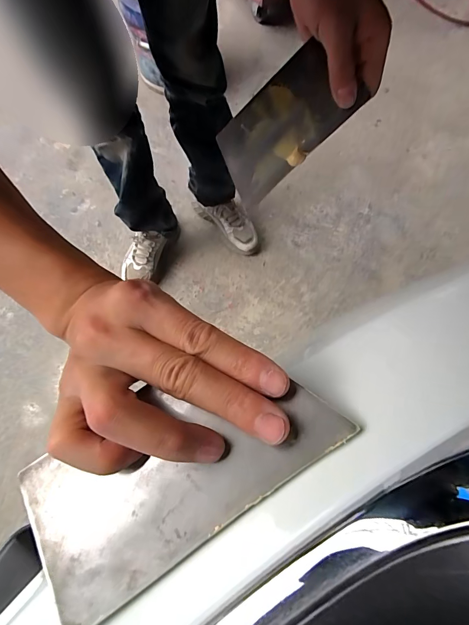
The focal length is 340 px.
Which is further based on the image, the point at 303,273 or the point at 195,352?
the point at 303,273

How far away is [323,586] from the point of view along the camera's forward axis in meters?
0.11

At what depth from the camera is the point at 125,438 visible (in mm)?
133

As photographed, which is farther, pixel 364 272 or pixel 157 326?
pixel 364 272

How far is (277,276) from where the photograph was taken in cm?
100.8

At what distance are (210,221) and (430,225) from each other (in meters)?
0.69

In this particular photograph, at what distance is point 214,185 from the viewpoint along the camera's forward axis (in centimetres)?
91.4

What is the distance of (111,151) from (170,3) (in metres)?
0.28

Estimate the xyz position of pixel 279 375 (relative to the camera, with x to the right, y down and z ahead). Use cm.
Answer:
(2.0, 2.7, 14.9)

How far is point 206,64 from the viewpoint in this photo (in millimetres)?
653

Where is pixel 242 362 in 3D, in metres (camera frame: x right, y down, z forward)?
(0.004, 0.023, 0.153)

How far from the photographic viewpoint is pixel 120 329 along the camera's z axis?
0.529 feet

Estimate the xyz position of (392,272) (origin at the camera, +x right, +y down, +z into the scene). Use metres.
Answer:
(0.461, -0.115, 0.995)

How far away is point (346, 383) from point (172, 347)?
0.285 feet

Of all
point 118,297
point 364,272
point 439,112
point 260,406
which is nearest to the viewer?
point 260,406

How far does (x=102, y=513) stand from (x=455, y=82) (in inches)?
64.10

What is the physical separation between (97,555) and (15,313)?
3.171 feet

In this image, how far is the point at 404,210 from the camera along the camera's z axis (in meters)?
1.08

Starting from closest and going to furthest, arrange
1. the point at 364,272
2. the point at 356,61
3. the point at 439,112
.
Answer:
the point at 356,61
the point at 364,272
the point at 439,112

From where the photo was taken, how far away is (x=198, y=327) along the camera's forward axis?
0.528 ft

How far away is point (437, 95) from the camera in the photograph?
1201 mm

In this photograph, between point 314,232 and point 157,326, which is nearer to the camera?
point 157,326

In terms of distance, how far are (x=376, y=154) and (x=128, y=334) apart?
4.066 ft
